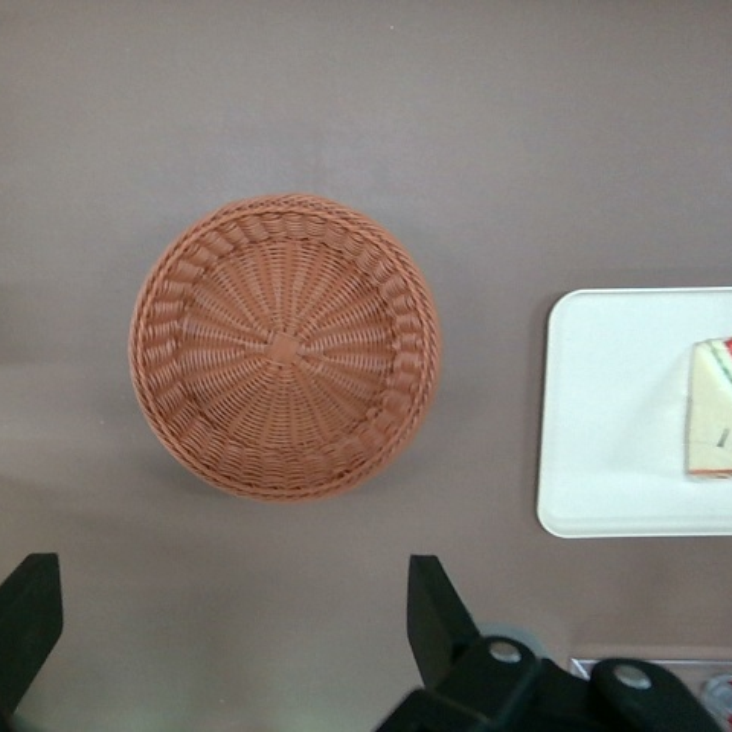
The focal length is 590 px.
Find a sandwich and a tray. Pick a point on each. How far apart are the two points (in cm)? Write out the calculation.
Sandwich: pixel (726, 409), depth ≈ 61.4 cm
Tray: pixel (601, 412), depth ≈ 61.7 cm
Gap across the image ≈ 13.0 cm
Depth gap = 61.7 - 61.4 = 0.3 cm
Total distance = √(gap across the image² + depth gap²) = √(13.0² + 0.3²) = 13.0 cm
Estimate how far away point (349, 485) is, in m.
0.579
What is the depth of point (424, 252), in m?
0.594
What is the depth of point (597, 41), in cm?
55.8
